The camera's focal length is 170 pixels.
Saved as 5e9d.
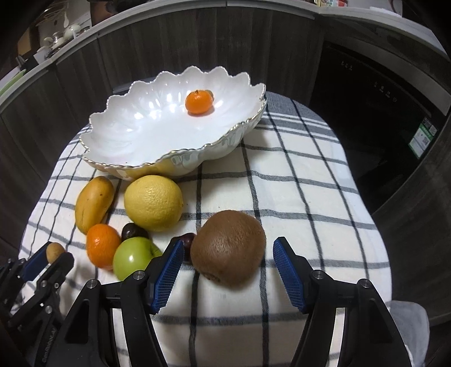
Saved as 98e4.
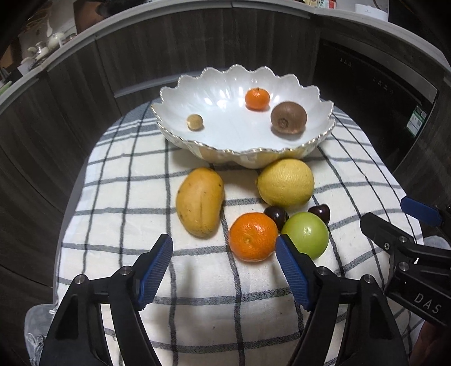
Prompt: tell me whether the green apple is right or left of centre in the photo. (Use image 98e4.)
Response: Right.

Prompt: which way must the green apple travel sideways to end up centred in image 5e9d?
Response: Right.

